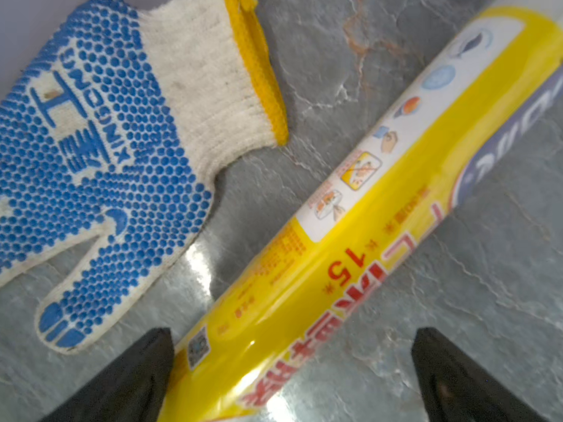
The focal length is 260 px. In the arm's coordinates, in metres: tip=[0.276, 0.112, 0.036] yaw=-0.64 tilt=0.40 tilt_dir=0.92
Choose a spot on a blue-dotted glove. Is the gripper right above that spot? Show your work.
Blue-dotted glove: pixel (144, 98)
Going straight down, the gripper lands at: (286, 341)
Gap right in the picture: about -0.060 m
Gap up in the picture: about 0.090 m
Picture right, in the arm's axes = (cos(yaw), sin(yaw)) = (cos(-0.64), sin(-0.64)) = (0.802, -0.597)
Picture up, in the arm's axes = (-sin(yaw), cos(yaw)) = (0.597, 0.802)
Move = gap right * picture right + gap up * picture up = -0.060 * (0.802, -0.597) + 0.090 * (0.597, 0.802) = (0.006, 0.108) m
Goal = tip + move = (0.276, 0.112) + (0.006, 0.108) = (0.282, 0.220) m
Distance to move = sqrt(0.006^2 + 0.108^2) = 0.108 m
Lined up (within 0.02 m)? 0.108 >= 0.02, so no
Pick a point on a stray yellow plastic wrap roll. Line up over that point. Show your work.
Stray yellow plastic wrap roll: pixel (514, 60)
Going straight down, the gripper lands at: (286, 341)
Gap right in the picture: about 0.070 m
Gap up in the picture: about 0.091 m
Picture right, in the arm's axes = (cos(yaw), sin(yaw)) = (cos(-0.64), sin(-0.64)) = (0.802, -0.597)
Picture up, in the arm's axes = (-sin(yaw), cos(yaw)) = (0.597, 0.802)
Move = gap right * picture right + gap up * picture up = 0.070 * (0.802, -0.597) + 0.091 * (0.597, 0.802) = (0.110, 0.031) m
Goal = tip + move = (0.276, 0.112) + (0.110, 0.031) = (0.386, 0.143) m
Distance to move = sqrt(0.110^2 + 0.031^2) = 0.114 m
Lined up before moving (within 0.02 m)? 0.114 >= 0.02, so no
